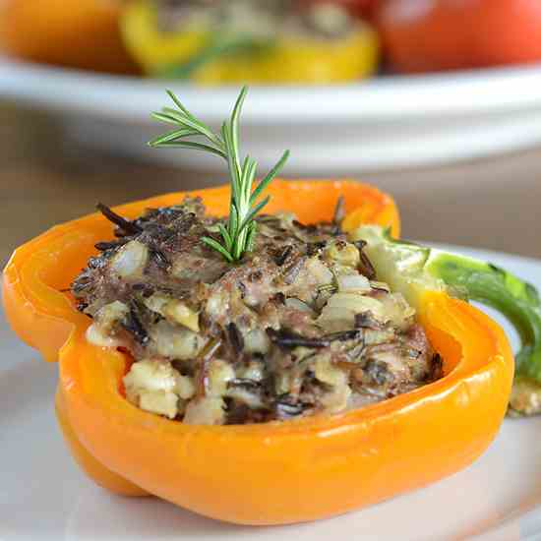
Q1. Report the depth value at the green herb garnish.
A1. Approximately 32.5 centimeters.

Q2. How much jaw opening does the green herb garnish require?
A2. Approximately 2.7 centimeters.

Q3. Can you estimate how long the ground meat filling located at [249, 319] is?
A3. Approximately 7.0 centimeters.

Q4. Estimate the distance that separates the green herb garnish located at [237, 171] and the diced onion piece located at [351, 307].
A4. Approximately 3.7 centimeters.

